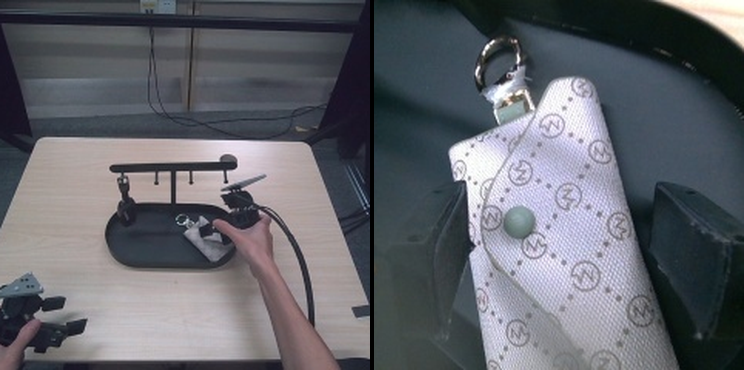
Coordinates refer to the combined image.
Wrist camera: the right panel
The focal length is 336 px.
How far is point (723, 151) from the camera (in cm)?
11.3
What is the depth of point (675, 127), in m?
0.12
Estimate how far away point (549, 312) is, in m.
0.10
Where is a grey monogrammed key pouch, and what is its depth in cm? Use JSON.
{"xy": [556, 230], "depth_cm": 10.5}
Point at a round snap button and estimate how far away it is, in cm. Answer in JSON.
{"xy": [519, 221], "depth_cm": 10.7}
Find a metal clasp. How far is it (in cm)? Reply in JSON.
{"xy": [498, 60], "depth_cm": 15.5}
